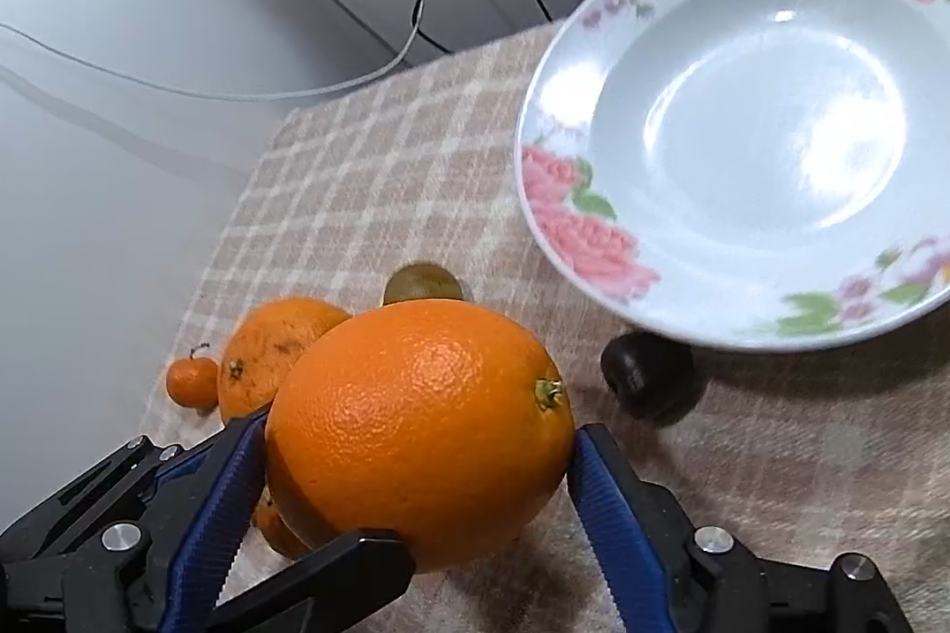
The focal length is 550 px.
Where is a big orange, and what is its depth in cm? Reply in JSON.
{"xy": [418, 435], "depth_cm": 9.5}
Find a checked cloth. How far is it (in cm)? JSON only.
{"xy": [805, 528], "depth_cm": 9.5}
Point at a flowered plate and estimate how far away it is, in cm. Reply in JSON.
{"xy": [584, 228], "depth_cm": 15.4}
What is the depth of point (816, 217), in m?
0.120
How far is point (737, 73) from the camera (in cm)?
15.6
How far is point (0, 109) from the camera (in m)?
0.325
